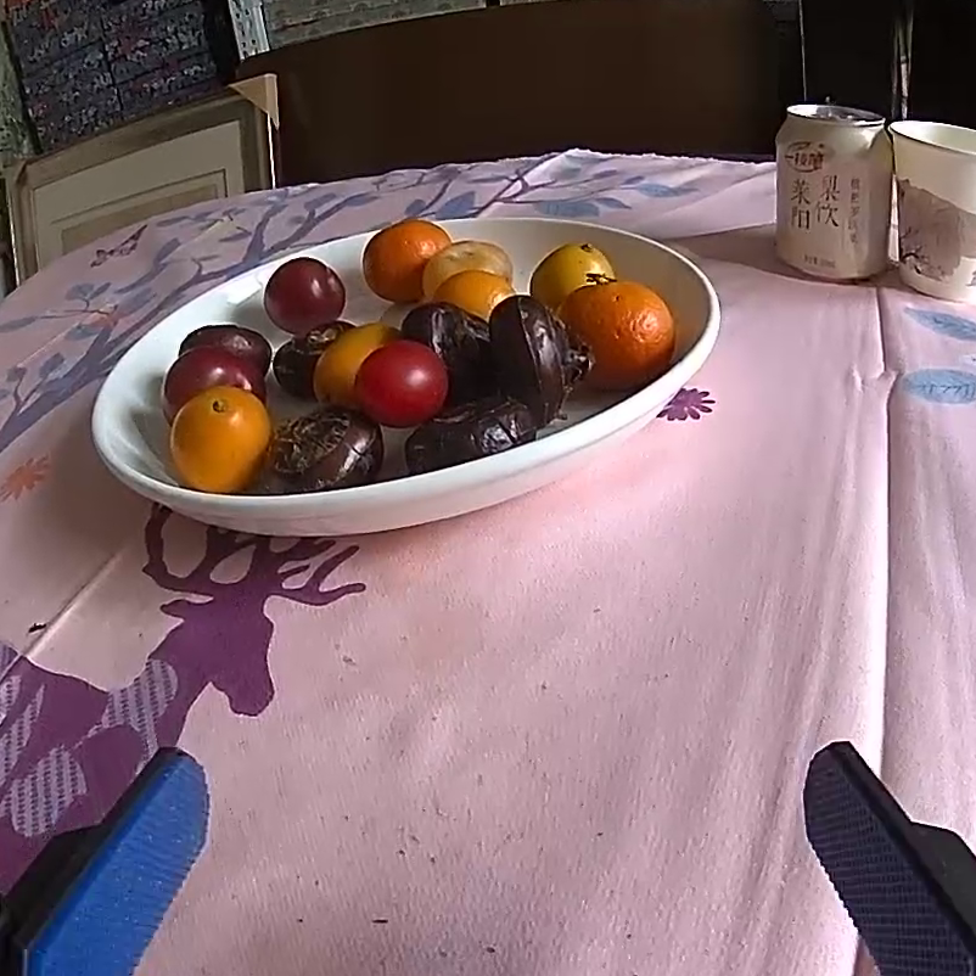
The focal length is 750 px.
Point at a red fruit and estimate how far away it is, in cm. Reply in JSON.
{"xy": [405, 380], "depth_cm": 23.4}
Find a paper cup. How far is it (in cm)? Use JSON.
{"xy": [953, 177], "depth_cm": 28.1}
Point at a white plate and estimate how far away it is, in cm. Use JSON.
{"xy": [128, 419], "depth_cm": 27.7}
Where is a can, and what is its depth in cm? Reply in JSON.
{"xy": [831, 155], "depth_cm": 31.6}
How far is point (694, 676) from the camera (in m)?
0.186
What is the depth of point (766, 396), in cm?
27.9
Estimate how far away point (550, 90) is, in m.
1.026
